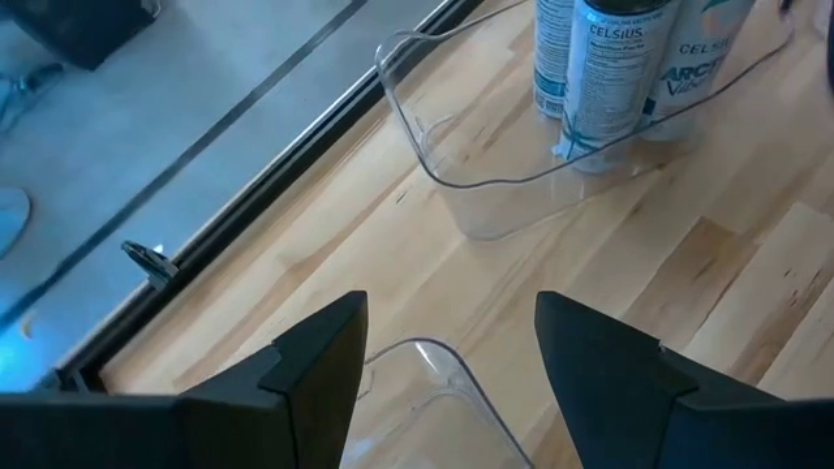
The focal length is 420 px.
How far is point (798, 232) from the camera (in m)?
0.31
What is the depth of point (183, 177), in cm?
180.6
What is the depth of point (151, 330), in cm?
40.5
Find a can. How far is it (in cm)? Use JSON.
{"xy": [620, 28], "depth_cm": 23.8}
